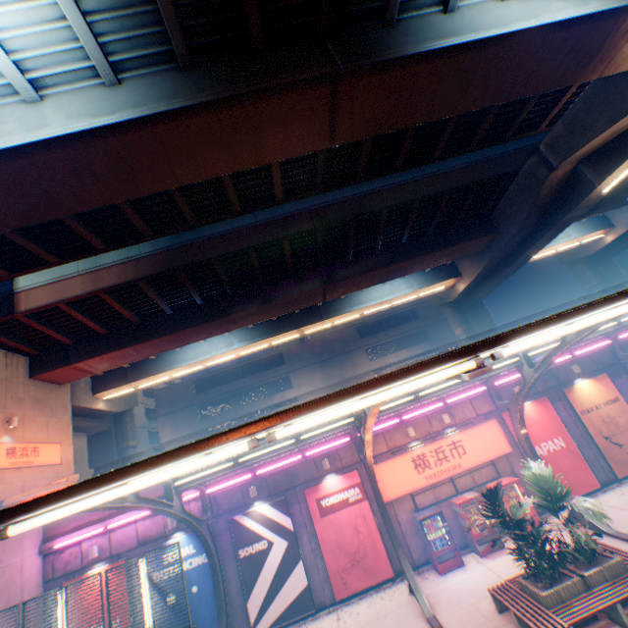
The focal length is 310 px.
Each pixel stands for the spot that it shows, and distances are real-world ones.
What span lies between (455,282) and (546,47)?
58.0 feet

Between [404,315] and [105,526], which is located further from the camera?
[404,315]

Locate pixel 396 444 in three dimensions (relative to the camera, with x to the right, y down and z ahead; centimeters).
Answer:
(405, 639, 1533)

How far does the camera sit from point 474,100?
9648 mm

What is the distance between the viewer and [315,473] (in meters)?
14.9

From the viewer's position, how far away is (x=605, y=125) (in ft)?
40.2

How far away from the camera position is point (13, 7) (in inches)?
235

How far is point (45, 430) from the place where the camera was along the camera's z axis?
52.3ft

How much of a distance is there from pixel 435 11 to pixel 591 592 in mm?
15764

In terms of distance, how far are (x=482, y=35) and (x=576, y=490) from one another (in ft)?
59.8

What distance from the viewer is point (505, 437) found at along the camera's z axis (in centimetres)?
1519

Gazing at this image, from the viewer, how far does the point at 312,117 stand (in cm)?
837

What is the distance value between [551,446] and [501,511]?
809 centimetres

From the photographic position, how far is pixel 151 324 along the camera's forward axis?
673 inches

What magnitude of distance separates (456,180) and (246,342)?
1629 centimetres

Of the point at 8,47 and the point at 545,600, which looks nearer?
the point at 8,47

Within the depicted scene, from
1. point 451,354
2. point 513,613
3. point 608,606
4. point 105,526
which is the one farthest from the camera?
point 105,526

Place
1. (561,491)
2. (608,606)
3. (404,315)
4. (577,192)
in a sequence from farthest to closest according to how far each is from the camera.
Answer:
(404,315), (577,192), (561,491), (608,606)

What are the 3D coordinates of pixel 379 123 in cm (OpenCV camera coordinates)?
(192, -561, 923)

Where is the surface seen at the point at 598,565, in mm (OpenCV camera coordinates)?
(7619, 6751, 8422)

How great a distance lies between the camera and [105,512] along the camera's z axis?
14.4 metres

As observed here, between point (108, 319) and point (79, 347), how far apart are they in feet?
7.34

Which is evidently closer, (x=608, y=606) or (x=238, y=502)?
(x=608, y=606)
